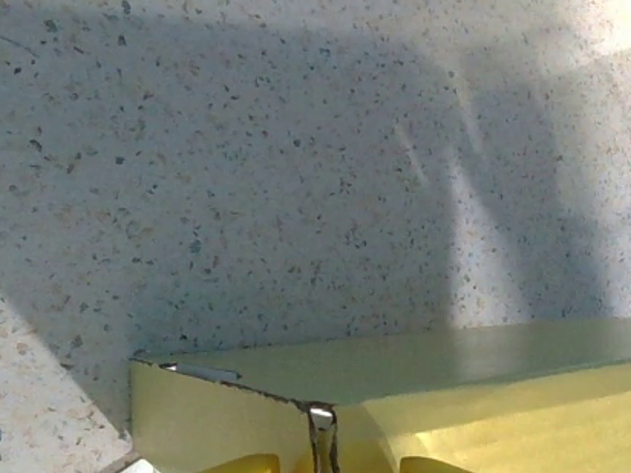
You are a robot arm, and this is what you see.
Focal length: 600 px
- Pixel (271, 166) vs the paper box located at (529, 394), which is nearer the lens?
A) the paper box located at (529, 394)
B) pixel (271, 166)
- A
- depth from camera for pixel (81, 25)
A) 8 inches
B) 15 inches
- A
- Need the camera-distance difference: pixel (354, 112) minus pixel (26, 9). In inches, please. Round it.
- 3 inches.
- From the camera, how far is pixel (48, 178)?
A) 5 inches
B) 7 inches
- B
